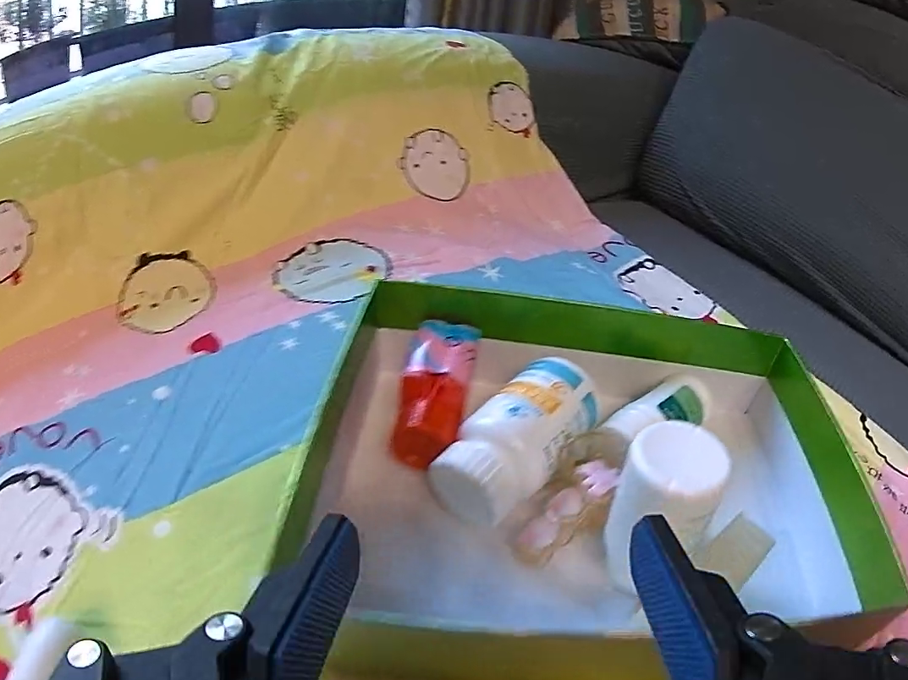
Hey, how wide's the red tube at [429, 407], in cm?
Close to 3.6 cm.
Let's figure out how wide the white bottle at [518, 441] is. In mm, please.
50 mm or so.
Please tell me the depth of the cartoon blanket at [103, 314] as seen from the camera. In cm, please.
Around 34.8 cm.
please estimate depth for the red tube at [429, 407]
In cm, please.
I'd say 26.1 cm.
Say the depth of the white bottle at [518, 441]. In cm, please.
Depth: 24.9 cm.
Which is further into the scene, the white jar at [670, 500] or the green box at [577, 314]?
The green box is farther.
